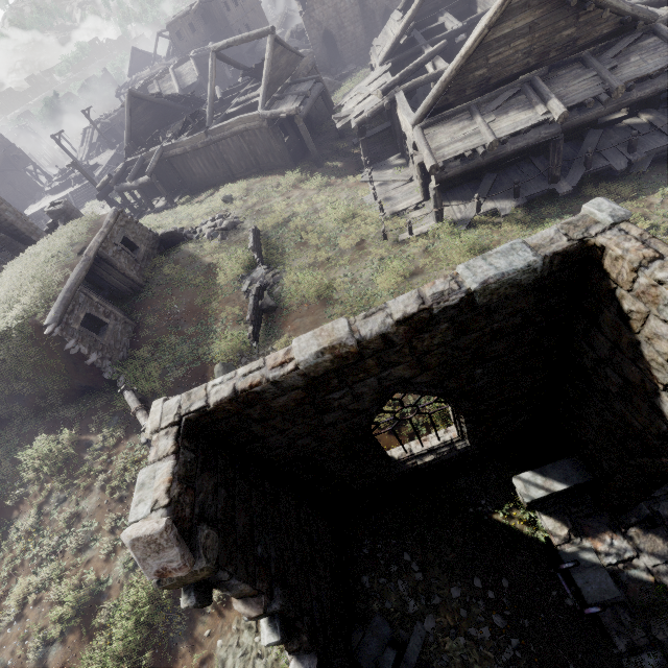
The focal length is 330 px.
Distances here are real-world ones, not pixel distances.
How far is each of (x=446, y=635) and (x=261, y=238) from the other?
16406 millimetres

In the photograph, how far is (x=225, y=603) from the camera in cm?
737

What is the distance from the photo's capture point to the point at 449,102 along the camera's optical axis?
13.4 m

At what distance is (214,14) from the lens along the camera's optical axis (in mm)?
40500

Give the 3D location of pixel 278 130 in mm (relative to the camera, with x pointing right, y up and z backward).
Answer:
(-3514, 12774, -21016)

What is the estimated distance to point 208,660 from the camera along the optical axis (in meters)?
6.78

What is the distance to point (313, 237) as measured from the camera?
16.1 m

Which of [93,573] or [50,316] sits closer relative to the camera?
[93,573]

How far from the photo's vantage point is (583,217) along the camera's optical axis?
3.71 meters

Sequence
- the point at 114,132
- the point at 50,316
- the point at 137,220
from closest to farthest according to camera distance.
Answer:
1. the point at 50,316
2. the point at 137,220
3. the point at 114,132

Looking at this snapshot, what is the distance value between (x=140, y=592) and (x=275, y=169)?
22941 millimetres

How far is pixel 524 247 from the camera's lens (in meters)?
3.71

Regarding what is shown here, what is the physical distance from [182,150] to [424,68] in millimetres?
18317

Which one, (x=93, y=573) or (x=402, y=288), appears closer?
(x=93, y=573)

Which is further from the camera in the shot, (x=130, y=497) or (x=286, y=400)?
(x=130, y=497)

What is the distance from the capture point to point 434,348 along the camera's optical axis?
430cm

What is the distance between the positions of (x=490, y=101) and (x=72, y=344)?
17694mm

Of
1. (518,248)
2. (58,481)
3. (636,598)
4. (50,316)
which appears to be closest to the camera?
(518,248)

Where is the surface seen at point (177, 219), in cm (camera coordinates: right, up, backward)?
(-1048, 767, -2242)

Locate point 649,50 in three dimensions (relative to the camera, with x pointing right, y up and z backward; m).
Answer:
(10.93, 9.81, -11.56)

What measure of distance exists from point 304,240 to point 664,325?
14765mm

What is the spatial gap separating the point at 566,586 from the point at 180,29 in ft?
194

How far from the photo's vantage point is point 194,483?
3939 mm
